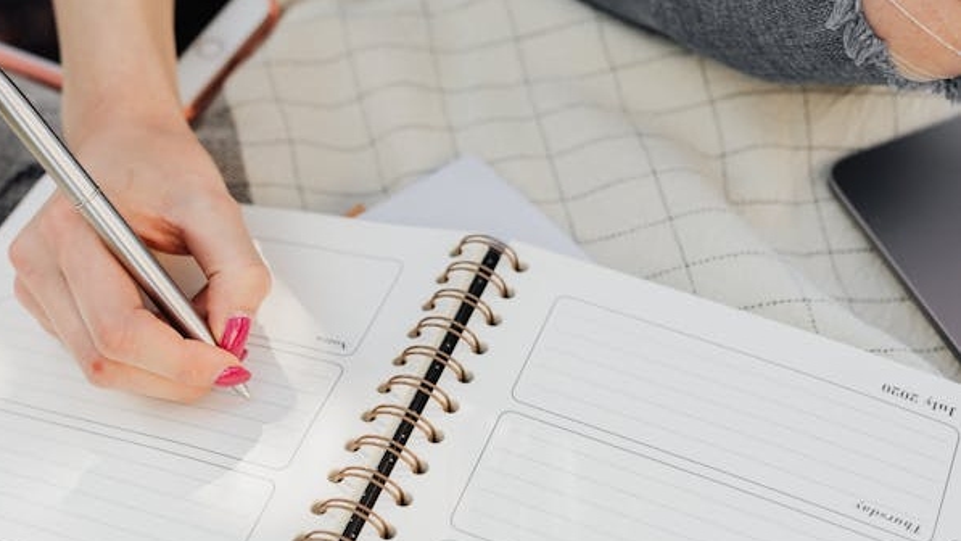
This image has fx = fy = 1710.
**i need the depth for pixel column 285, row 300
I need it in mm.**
Depth: 549 mm.

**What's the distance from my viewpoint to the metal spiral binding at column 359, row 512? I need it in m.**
The metal spiral binding at column 359, row 512 sits about 0.490 m away.

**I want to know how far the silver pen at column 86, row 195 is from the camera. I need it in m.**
Close to 0.499 m.

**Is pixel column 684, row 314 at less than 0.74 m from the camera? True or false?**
true

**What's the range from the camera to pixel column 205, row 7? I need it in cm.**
Maybe 68.8 cm.

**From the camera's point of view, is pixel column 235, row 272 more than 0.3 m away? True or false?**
true

